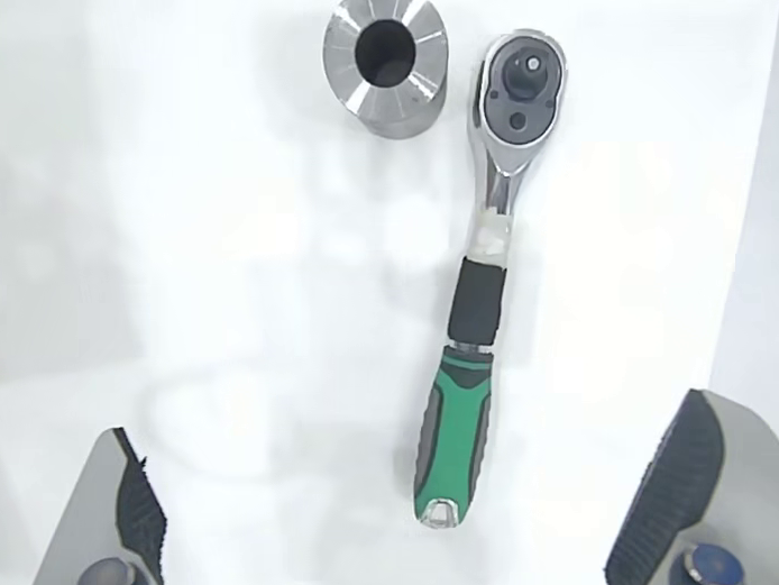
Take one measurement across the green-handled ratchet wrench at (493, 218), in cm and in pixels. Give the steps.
Physical size ≈ 20.3 cm
Endpoints: (432, 525), (531, 30)
Size in pixels = √((531 − 432)² + (525 − 30)²) = 505 px
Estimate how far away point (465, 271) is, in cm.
21.7
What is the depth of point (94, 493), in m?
0.095
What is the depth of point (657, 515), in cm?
8.8
